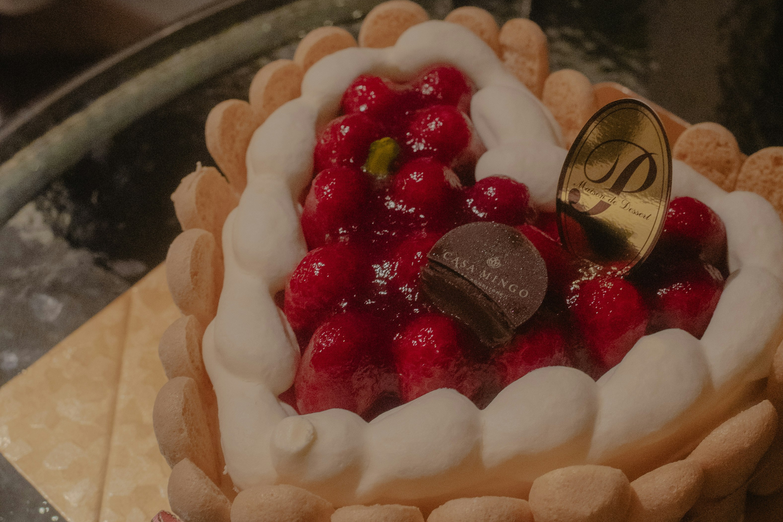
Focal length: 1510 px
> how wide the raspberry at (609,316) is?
roughly 23 mm
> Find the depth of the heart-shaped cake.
That's 380 mm.
